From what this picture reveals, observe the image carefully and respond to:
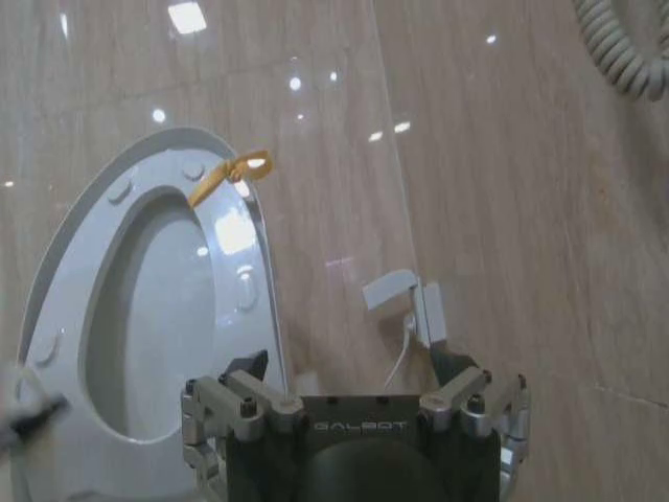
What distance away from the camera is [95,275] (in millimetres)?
552

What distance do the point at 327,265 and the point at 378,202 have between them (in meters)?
0.180

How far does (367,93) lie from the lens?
906mm

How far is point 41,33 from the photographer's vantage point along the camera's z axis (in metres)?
0.910

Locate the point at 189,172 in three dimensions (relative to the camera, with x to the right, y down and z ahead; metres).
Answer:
(-0.260, -0.112, 0.594)

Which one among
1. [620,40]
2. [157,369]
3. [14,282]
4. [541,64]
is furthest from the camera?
[14,282]

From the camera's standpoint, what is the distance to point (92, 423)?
1.510ft

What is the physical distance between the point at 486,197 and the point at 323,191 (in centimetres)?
52.7

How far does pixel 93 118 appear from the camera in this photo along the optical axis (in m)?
0.895

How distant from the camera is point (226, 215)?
1.785 ft

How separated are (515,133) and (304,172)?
2.042 ft

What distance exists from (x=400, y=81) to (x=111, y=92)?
30.17 inches

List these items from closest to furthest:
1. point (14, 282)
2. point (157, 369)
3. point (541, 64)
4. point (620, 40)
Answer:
point (620, 40) → point (541, 64) → point (157, 369) → point (14, 282)

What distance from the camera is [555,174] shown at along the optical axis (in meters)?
0.292

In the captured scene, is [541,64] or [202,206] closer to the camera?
[541,64]

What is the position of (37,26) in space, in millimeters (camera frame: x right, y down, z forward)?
(-812, -467, 910)

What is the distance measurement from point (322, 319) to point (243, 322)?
396 millimetres

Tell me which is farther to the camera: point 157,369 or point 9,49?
point 9,49

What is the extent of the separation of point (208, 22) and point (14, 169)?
579 mm

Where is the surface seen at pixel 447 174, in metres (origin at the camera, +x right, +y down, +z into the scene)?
(0.173, -0.098, 0.531)

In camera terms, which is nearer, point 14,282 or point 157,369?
point 157,369

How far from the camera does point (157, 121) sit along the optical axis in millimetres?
900

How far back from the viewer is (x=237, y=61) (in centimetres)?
92.0
